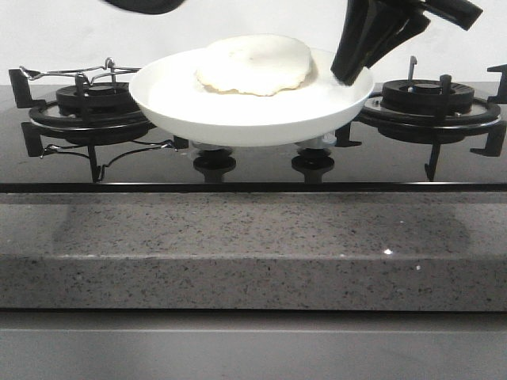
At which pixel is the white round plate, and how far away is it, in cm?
(165, 86), 33.9 cm
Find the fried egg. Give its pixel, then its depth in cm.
(245, 65), 32.8 cm
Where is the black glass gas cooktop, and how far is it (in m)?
(377, 166), 0.486 m
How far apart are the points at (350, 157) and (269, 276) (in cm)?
30.7
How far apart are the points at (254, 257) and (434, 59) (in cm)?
70.2
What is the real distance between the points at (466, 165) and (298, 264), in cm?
74.9
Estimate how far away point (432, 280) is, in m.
0.234
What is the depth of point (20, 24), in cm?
75.8
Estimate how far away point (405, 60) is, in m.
0.764
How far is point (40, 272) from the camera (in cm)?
23.7
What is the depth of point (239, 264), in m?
0.233
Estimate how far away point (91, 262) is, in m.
0.234
